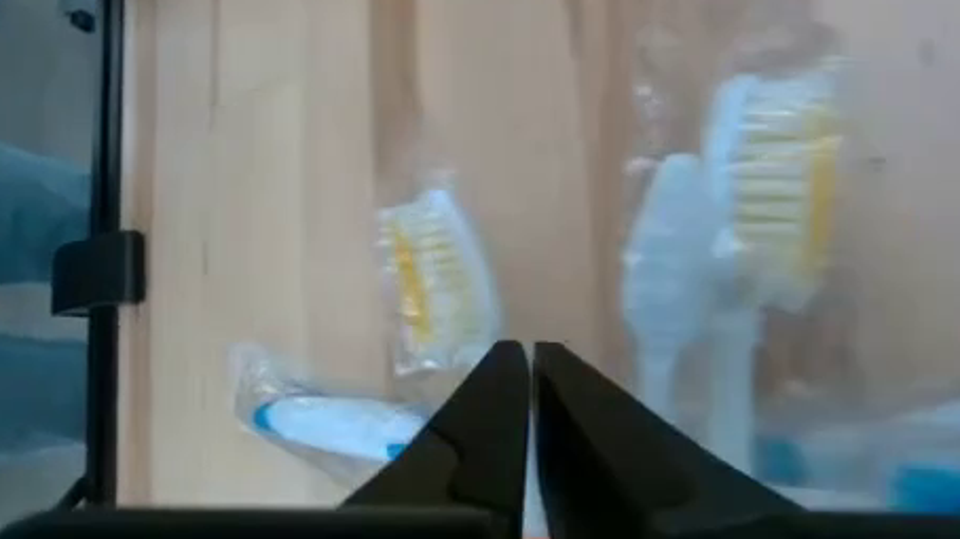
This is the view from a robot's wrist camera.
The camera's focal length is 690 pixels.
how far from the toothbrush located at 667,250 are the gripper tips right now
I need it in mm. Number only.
38
